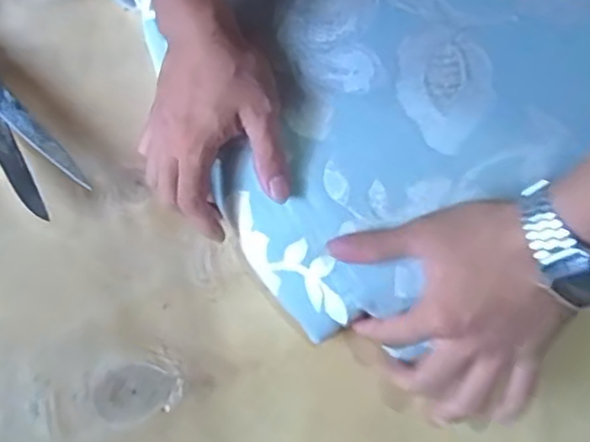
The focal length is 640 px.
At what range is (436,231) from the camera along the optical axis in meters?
0.391

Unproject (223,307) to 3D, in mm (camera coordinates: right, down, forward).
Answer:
(-53, 58, 449)

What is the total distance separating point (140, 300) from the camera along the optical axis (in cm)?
43.3

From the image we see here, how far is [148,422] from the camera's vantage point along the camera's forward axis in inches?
16.40

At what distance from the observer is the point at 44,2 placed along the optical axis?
0.471 m

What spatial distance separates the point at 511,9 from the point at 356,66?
0.109m

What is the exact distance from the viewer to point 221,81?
38.3 centimetres

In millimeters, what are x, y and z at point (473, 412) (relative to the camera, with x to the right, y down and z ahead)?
(99, 111, 426)

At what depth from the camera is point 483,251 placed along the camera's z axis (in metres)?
0.377

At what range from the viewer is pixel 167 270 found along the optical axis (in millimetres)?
440

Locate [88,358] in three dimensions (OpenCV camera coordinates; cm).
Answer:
(-13.9, 9.0, 41.8)

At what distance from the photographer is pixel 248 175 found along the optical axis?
0.416 metres

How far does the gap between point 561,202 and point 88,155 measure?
0.969ft

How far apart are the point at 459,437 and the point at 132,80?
332 mm

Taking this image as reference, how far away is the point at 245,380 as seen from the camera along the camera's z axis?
438 mm

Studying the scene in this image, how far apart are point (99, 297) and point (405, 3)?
0.284 metres

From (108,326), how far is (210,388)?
7.8cm
